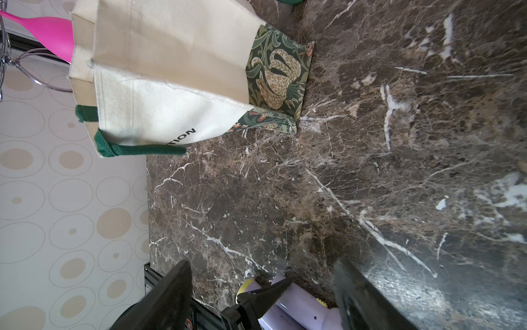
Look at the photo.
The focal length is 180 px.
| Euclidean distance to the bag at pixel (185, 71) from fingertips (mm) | 180 |
